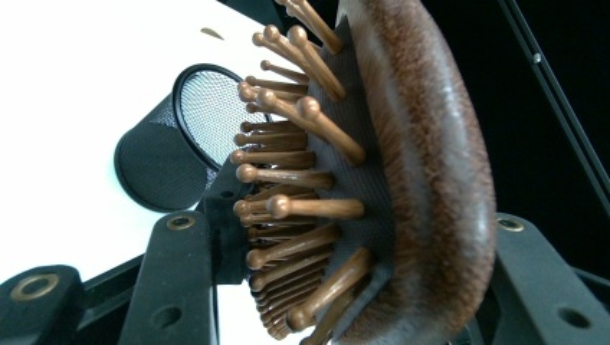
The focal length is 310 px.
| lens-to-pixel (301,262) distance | 8.4 centimetres. |
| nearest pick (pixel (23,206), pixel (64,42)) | Pixel (23,206). |
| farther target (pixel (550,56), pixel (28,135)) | Pixel (550,56). |
